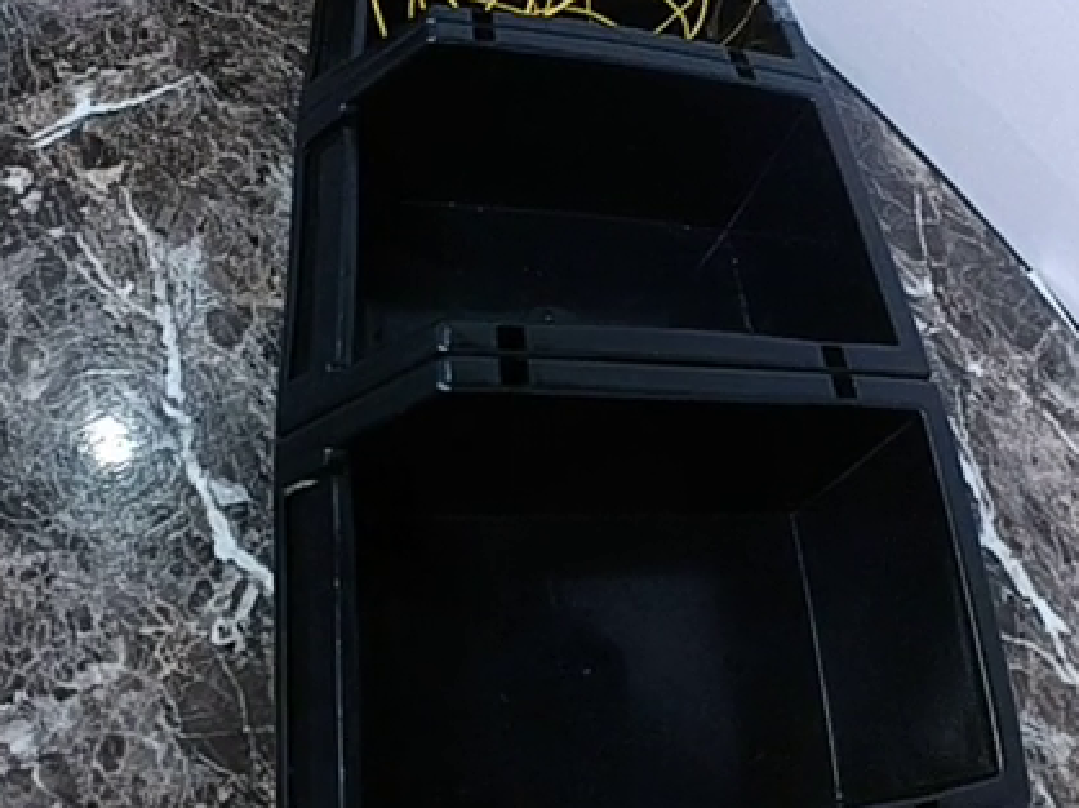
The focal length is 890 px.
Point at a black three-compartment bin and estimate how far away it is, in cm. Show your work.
Pixel: (638, 620)
Endpoints: (281, 388), (924, 378)
Size in pixels = √((924 − 281)² + (388 − 378)²) = 643 px
True size ≈ 17.8 cm
Depth = focal length × true size ÷ size in pixels = 890 × 17.8 ÷ 643 = 24.6 cm
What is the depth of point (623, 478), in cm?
25.2
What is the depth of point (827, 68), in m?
0.425
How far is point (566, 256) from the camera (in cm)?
31.8
